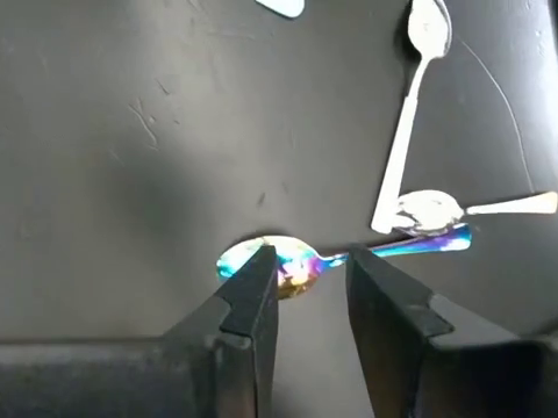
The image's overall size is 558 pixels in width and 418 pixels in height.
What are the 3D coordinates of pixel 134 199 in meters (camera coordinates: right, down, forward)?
(-0.087, -0.006, 0.225)

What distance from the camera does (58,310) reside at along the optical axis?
0.718 feet

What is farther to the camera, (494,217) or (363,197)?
(494,217)

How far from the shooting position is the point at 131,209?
22.5cm

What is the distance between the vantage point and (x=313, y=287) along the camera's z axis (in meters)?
0.268

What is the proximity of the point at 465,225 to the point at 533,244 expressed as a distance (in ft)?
0.266

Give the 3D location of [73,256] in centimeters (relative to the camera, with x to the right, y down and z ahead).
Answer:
(-12.1, 2.8, 21.8)

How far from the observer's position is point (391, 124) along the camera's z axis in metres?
0.274

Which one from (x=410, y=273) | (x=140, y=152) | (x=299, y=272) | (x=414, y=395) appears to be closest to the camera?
(x=414, y=395)

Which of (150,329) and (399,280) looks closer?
(399,280)

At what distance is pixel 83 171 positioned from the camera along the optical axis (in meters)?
0.215

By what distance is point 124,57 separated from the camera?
216 millimetres

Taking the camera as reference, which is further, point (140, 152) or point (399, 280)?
point (140, 152)

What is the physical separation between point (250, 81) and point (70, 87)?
0.105m

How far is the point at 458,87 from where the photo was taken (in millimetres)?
289

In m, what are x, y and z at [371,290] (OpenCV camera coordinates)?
(0.021, 0.018, 0.084)

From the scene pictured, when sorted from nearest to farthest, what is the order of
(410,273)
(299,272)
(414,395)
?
1. (414,395)
2. (299,272)
3. (410,273)

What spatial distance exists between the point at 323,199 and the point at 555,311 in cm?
25.7

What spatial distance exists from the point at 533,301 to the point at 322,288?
0.207m

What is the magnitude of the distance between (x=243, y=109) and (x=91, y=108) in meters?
0.090

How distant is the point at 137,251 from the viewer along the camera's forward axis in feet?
0.751

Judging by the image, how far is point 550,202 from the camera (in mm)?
324

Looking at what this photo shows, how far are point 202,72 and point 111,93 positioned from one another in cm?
5.5
